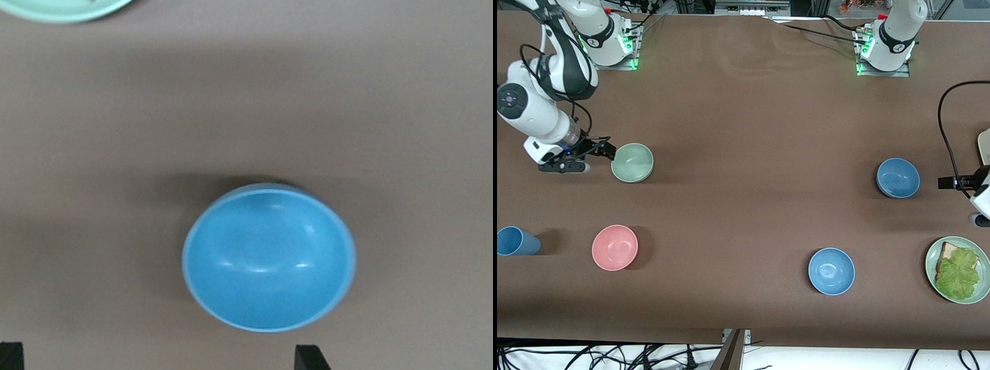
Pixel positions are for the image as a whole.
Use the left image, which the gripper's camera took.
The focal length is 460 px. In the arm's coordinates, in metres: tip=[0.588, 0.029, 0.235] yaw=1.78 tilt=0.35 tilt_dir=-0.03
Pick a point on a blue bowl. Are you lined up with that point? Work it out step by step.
Blue bowl: at (270, 259)
Where the gripper would land: (201, 135)
Error right in the image ≈ 0.062 m
Error up in the image ≈ -0.112 m
Image right, in the arm's axes = (cos(yaw), sin(yaw)) = (cos(1.78), sin(1.78)) = (-0.208, 0.978)
Image up, in the arm's axes = (-sin(yaw), cos(yaw)) = (-0.978, -0.208)
Move = error right × image right + error up × image up = 0.062 × (-0.208, 0.978) + (-0.112) × (-0.978, -0.208) = (0.097, 0.084) m
Goal = tip + move = (0.588, 0.029) + (0.097, 0.084) = (0.685, 0.113) m
Distance to move = √(0.097² + 0.084²) = 0.128 m
Lined up (within 0.02 m)? 0.128 ≥ 0.02, so no
